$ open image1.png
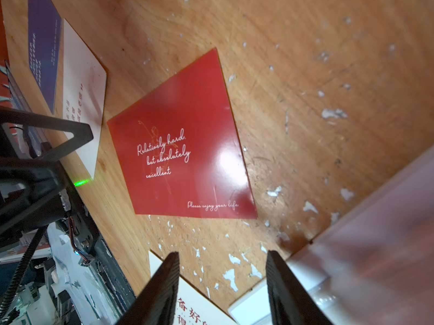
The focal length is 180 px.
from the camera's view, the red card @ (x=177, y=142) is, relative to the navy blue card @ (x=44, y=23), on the right.
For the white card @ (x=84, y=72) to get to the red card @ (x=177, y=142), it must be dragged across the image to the right.
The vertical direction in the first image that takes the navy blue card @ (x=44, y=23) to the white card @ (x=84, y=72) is down.
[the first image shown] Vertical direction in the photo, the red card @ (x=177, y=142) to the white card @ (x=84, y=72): up.
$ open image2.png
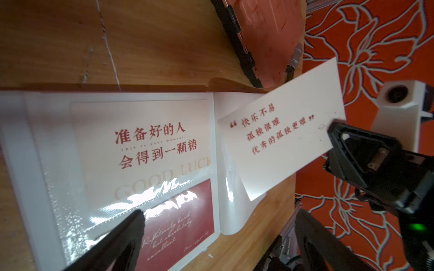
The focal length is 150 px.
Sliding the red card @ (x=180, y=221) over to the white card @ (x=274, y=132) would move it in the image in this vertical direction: up.
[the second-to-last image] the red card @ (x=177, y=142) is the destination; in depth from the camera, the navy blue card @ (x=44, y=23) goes closer
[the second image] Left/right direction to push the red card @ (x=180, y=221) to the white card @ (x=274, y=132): right.
